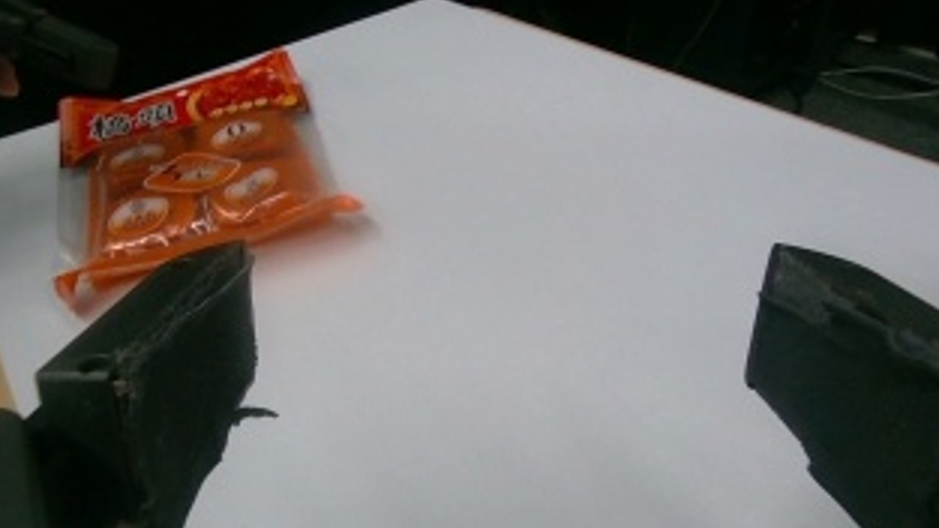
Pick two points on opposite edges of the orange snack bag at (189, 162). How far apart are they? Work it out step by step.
True size: about 18.2 cm
Edges: (60, 208), (309, 121)
Apparent size = sqrt((309 - 60)^2 + (208 - 121)^2) = 264 px
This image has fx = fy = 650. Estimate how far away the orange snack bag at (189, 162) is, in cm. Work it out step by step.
Depth = focal length * true size / apparent size = 650 * 18.2 / 264 = 44.8 cm
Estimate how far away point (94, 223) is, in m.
0.398
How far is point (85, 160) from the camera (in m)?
0.469
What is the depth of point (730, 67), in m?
1.616
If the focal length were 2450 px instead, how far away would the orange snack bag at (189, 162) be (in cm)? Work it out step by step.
Depth = focal length * true size / apparent size = 2450 * 18.2 / 264 = 168.9 cm
